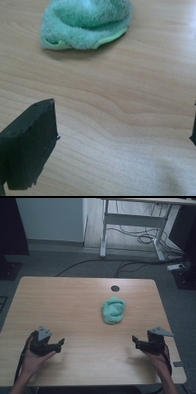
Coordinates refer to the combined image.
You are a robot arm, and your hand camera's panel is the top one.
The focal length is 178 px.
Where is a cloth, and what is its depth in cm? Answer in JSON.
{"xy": [85, 21], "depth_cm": 21.3}
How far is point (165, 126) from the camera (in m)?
0.152
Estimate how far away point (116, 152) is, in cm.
14.2
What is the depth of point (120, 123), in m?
0.158
